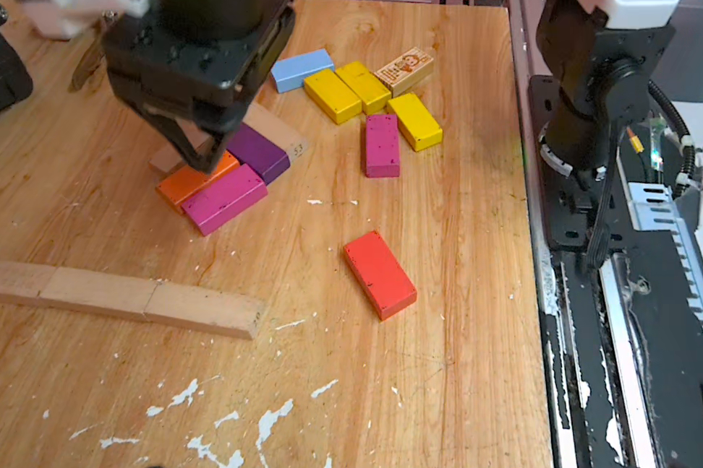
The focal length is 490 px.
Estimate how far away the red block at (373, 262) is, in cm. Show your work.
Physical span ~ 6.4 cm
Edge pixels: (358, 237), (402, 310)
Span in the image = sqrt((402 - 358)**2 + (310 - 237)**2) = 85 px
Depth = focal length * physical span / span in the image = 490 * 6.4 / 85 = 36.9 cm
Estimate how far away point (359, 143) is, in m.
0.453
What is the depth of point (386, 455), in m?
0.301
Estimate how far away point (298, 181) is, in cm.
42.5
